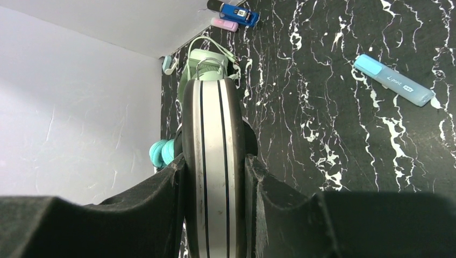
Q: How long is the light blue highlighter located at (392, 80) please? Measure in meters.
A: 0.118 m
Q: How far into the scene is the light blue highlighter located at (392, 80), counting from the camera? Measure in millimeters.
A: 338 mm
